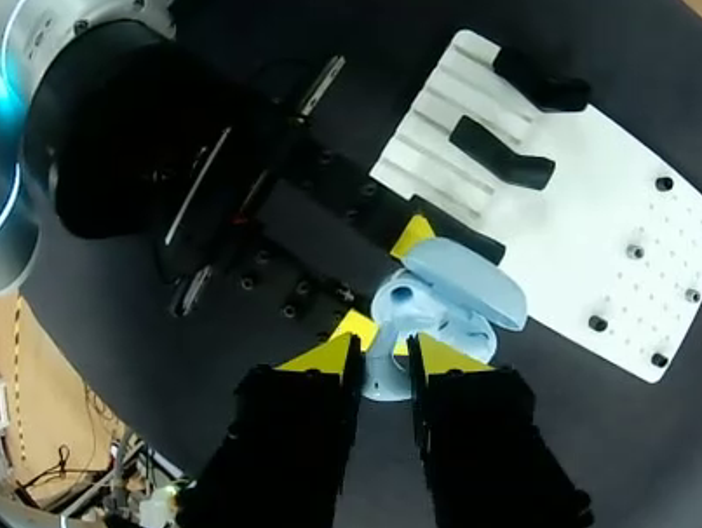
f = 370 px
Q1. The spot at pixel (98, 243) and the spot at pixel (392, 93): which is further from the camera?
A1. the spot at pixel (98, 243)

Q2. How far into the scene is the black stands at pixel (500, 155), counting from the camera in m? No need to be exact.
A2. 0.21 m

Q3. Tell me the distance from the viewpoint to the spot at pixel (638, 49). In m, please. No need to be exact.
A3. 0.20 m

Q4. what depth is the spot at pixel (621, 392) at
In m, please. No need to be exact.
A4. 0.23 m

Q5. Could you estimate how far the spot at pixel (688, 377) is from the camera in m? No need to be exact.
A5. 0.22 m

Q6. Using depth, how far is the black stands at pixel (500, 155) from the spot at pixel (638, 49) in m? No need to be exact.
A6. 0.18 m

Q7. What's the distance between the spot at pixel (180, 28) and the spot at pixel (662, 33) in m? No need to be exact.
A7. 0.45 m

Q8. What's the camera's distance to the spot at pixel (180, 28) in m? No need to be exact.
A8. 0.27 m

